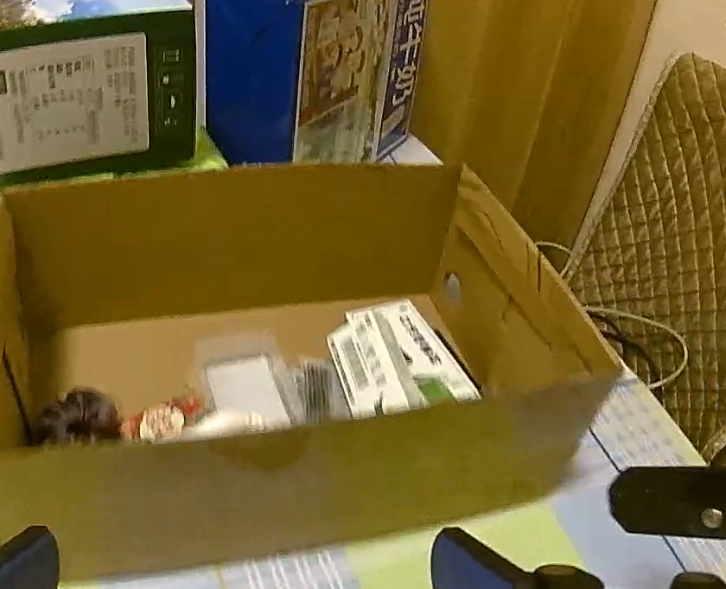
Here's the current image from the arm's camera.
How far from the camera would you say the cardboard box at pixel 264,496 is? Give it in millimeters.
About 292 mm.
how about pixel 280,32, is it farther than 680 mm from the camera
no
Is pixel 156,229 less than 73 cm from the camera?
yes
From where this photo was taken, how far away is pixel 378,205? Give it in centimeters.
That's 46.9 cm.
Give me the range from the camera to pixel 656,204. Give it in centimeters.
Close to 92.3 cm.
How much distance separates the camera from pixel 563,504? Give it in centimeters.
That's 41.3 cm.
